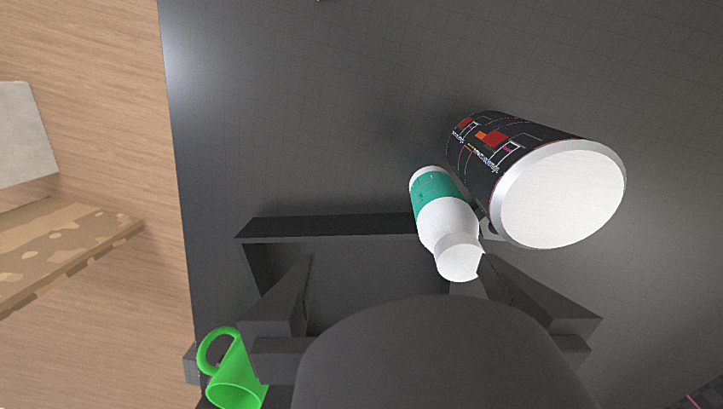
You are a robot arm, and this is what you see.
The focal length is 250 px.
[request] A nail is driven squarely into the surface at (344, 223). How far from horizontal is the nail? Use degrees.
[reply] 0 deg
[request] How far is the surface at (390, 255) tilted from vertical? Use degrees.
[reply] 90 deg
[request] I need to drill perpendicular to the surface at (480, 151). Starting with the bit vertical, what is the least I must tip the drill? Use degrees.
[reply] 90 deg
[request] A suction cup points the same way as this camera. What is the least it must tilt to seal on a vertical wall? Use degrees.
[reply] 62 deg
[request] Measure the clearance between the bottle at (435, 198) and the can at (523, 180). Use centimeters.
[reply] 0.5 centimetres
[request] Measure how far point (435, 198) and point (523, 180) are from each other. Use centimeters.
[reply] 6.8 centimetres
